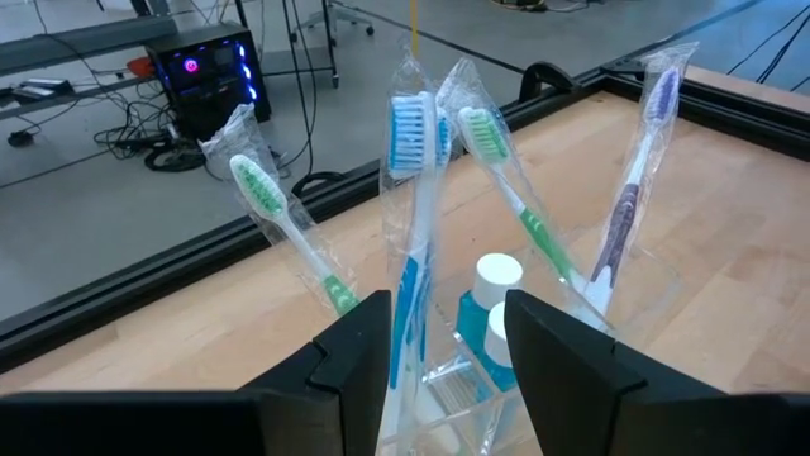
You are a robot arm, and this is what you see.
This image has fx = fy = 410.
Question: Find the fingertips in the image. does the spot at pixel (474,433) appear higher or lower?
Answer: Lower

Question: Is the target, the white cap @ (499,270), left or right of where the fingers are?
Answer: Right

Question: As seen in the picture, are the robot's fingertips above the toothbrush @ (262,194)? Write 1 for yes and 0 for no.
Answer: 0

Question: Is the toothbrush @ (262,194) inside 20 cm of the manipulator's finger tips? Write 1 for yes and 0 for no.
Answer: 1

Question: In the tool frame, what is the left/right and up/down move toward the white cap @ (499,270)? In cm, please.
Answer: Right: 3.2 cm, down: 2.8 cm

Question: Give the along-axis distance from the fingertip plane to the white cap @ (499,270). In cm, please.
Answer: Roughly 8.0 cm

